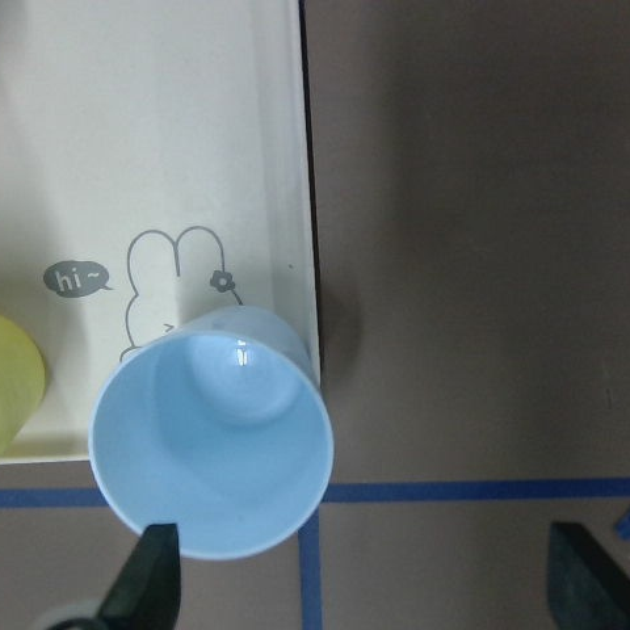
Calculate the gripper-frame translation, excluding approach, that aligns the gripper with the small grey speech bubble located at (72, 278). 11.0 centimetres to the left and 6.3 centimetres up.
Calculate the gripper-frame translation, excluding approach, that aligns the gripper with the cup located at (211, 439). 5.7 centimetres to the left and 0.0 centimetres up.
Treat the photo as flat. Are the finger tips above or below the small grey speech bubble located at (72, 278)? Below.
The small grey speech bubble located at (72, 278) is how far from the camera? 23.7 centimetres.
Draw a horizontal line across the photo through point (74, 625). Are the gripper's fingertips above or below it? Above.
